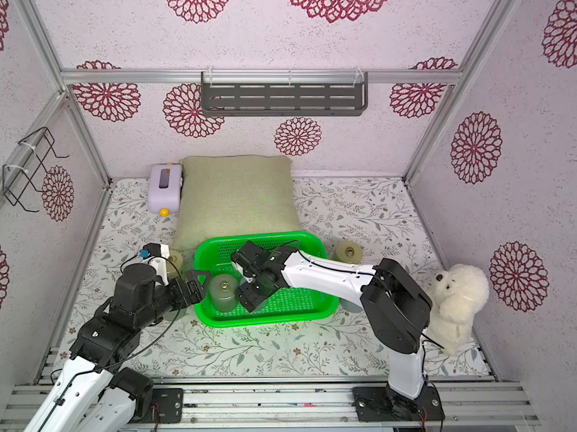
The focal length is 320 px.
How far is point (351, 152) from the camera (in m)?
1.208
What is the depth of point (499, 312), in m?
0.856
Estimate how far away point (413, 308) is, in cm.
51.4
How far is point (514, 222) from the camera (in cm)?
80.4
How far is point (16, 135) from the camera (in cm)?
79.1
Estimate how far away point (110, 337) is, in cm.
50.6
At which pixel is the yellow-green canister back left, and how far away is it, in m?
(175, 259), 0.906 m
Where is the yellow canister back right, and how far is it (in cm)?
(348, 251), 92.2 cm
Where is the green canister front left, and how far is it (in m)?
(223, 288), 0.848 m
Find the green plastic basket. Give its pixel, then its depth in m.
(212, 253), 0.938 m
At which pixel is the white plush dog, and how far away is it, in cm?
(459, 290), 74.0 cm
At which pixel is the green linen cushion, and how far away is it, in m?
(237, 194), 1.039 m
